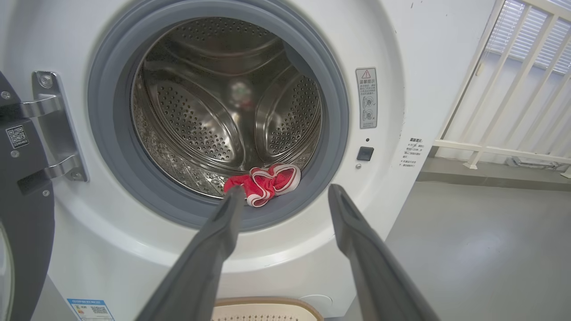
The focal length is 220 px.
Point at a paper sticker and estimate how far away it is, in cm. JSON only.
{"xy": [366, 72], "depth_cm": 27.8}
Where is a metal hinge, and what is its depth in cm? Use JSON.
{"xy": [50, 112], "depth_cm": 23.0}
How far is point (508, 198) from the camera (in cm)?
138.0
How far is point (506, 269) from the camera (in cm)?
82.6
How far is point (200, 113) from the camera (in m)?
0.64
